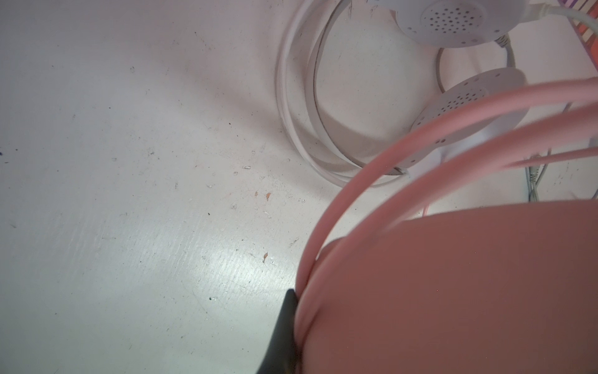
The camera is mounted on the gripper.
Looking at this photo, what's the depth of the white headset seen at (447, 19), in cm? Estimated at 19.2 cm.
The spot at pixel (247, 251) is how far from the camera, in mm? Somewhere near 222 mm.
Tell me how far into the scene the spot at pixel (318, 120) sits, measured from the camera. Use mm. The depth is 216 mm.
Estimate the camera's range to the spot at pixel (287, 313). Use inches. It's about 3.0 in away.
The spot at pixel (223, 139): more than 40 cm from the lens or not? No.
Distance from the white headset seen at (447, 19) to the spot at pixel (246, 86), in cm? Around 19.3 cm.
